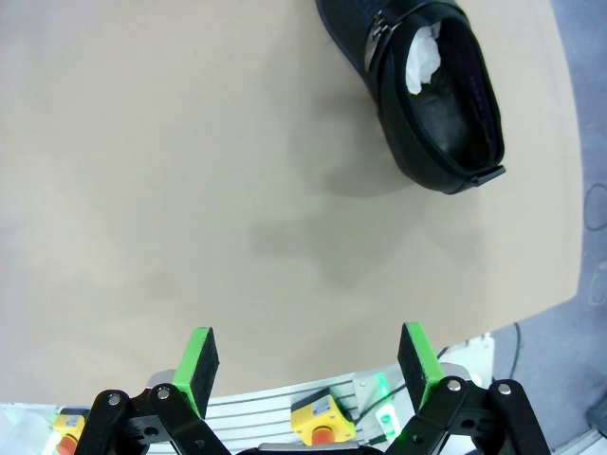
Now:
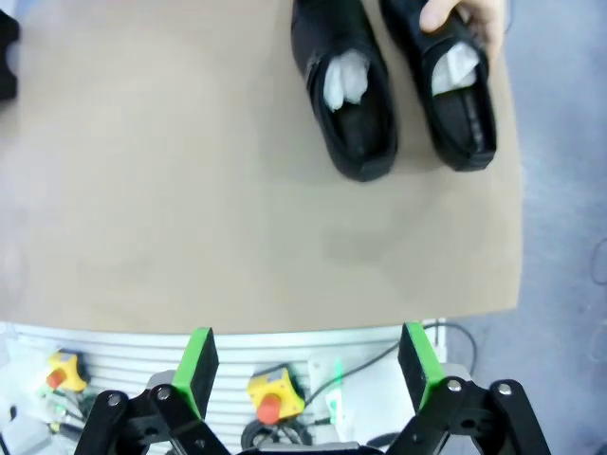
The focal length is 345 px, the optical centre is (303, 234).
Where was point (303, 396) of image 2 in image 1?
[350, 417]
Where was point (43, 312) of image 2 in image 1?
[35, 390]
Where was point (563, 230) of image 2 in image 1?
hidden
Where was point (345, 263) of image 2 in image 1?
[413, 285]
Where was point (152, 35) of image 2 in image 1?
[108, 15]
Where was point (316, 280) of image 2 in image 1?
[379, 310]
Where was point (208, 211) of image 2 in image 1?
[228, 249]
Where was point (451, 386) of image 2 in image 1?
on the gripper
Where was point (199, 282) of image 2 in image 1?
[230, 338]
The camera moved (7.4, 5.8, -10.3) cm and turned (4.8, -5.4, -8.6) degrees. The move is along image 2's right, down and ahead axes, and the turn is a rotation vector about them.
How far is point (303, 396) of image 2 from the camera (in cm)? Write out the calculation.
Same point in image 1: (350, 417)
Lens distortion: too large to triangulate
Depth ~ 57.7 cm
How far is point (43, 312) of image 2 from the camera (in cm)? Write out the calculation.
Same point in image 1: (35, 390)
Lens distortion: too large to triangulate
Depth ~ 46.2 cm
